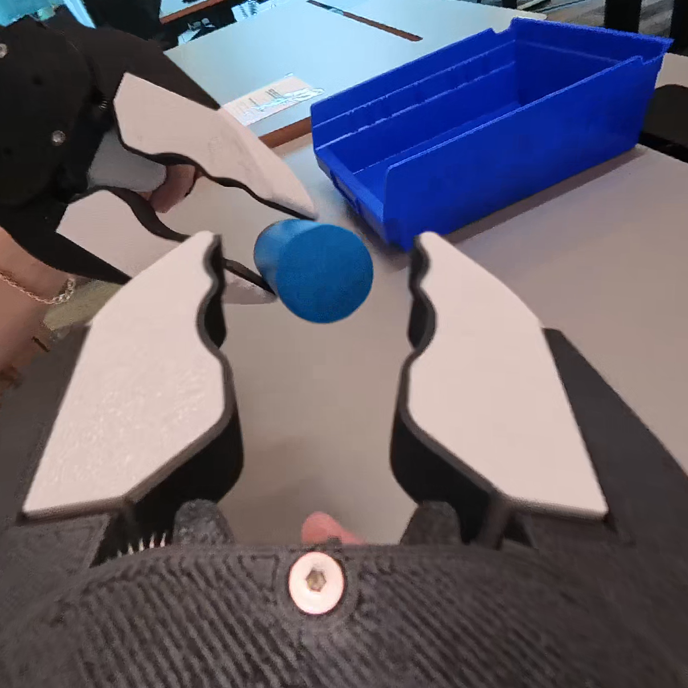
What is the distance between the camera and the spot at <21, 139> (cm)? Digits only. 16.2
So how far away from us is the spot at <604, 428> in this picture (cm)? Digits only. 7.8
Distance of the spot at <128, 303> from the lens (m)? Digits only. 0.095
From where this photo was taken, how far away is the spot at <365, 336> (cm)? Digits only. 39.0
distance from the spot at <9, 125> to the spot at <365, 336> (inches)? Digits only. 11.2
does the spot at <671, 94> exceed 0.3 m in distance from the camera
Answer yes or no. Yes
